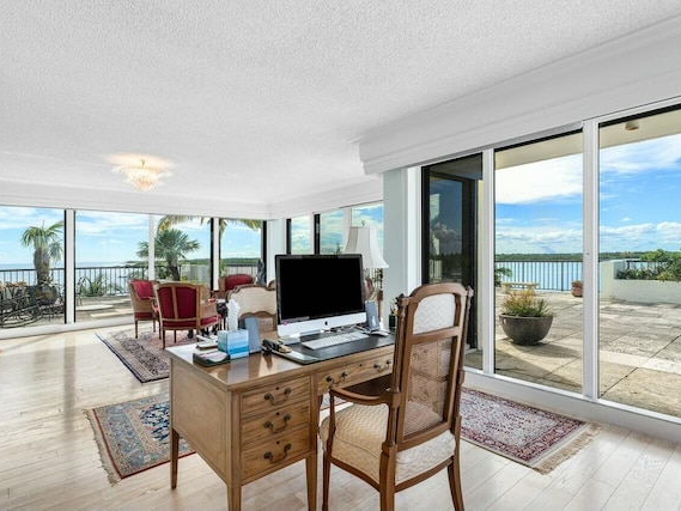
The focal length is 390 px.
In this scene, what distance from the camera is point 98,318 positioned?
23.2 feet

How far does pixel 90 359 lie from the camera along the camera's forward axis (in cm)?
475

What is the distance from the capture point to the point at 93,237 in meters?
7.13

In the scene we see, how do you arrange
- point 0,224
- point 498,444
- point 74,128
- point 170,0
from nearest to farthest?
1. point 170,0
2. point 498,444
3. point 74,128
4. point 0,224

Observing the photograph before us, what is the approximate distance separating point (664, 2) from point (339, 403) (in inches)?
130

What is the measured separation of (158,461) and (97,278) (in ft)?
19.4

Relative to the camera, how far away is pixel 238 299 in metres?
2.85

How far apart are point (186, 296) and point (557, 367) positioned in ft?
14.5

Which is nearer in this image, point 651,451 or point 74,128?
point 651,451

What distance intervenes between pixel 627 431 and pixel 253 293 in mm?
2752

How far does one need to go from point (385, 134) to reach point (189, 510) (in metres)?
3.52

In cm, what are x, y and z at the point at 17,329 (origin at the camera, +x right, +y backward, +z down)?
(-508, -626, 117)

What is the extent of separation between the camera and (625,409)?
2616mm

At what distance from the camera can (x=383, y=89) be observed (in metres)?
3.09

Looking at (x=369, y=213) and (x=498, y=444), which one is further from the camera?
(x=369, y=213)

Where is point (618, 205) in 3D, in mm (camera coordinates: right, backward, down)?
(2029, -2780, -367)

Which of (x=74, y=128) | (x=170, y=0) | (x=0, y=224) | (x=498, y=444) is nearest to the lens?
(x=170, y=0)

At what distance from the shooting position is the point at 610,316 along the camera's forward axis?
2.82m

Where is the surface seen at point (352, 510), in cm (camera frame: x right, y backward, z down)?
(6, -189, 124)

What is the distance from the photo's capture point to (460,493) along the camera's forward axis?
5.92 feet

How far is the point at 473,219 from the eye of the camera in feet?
12.1

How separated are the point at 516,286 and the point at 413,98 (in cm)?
188

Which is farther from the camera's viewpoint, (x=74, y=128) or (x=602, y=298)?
(x=74, y=128)
